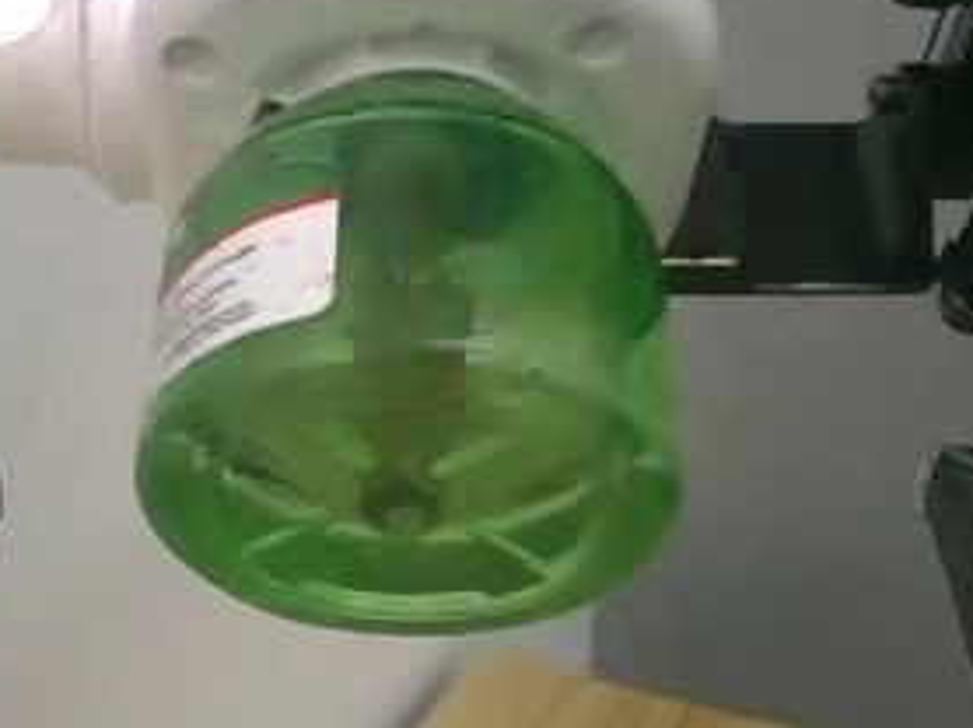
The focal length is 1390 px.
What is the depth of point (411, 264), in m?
0.096
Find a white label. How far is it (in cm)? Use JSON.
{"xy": [264, 274], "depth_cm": 9.8}
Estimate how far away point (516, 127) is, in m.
0.103
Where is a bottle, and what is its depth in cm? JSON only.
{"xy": [411, 358], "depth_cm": 9.4}
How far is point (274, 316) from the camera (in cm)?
9.6
